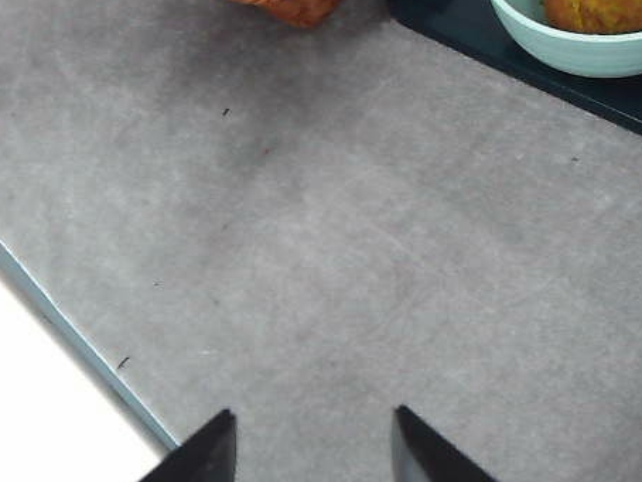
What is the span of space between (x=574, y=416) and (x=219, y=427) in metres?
0.194

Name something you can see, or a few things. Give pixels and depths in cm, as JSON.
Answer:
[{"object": "bowl", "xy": [596, 44], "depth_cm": 25.7}]

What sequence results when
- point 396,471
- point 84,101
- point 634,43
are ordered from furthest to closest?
1. point 84,101
2. point 634,43
3. point 396,471

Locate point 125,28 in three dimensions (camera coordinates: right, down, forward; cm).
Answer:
(-13.3, -14.4, 44.2)

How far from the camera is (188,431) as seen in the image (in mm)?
309

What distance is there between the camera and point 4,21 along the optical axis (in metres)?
0.489

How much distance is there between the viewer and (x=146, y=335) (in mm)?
339

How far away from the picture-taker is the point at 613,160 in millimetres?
296

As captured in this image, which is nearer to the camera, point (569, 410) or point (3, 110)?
point (569, 410)

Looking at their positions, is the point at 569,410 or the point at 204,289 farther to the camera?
the point at 204,289

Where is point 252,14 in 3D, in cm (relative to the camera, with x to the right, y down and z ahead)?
(-4.3, -14.2, 40.9)

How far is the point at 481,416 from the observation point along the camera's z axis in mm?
268

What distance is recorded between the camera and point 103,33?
1.469 feet

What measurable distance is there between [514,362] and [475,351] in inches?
0.65

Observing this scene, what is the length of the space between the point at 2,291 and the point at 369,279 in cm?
23.0

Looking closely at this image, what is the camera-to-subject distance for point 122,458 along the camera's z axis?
1.030ft

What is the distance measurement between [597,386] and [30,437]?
282 mm

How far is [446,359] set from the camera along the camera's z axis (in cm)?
28.3
